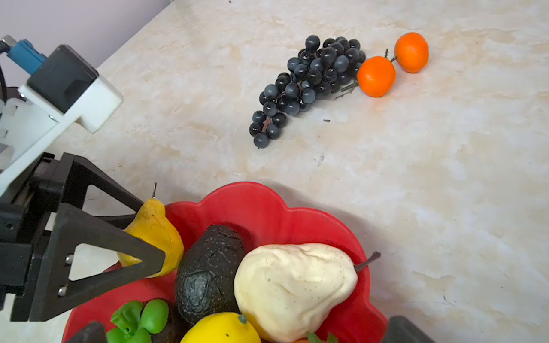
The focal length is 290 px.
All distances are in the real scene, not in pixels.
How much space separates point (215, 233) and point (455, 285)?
0.194 metres

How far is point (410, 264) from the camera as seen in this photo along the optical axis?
253 mm

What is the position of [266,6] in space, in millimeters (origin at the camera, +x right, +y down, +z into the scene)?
(-19, -307, 578)

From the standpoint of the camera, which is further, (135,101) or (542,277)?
(135,101)

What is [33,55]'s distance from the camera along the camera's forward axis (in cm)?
16.2

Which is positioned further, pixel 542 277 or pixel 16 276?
pixel 542 277

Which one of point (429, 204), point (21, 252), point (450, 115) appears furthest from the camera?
point (450, 115)

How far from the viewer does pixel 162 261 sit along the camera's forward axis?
8.28 inches

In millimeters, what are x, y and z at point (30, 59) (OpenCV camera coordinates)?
(-149, -63, 162)

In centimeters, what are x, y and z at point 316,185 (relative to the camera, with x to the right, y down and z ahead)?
(4.3, 1.4, 31.6)

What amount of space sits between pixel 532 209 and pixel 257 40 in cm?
42.7

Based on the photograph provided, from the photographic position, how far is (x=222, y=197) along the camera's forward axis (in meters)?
0.274

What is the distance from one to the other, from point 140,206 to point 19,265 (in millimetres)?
107

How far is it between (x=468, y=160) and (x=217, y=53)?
0.412 metres

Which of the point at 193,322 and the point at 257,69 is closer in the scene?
the point at 193,322

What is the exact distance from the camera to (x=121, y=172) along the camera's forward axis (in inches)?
15.46

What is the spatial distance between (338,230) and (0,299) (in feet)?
0.732

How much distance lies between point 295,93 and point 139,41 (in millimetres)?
468

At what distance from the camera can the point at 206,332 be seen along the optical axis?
0.185m

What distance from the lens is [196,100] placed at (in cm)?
45.0

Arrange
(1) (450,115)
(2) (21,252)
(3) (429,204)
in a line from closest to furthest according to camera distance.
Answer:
(2) (21,252) < (3) (429,204) < (1) (450,115)

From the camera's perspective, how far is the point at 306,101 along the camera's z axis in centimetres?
35.6

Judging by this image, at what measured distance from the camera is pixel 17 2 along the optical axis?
0.505m
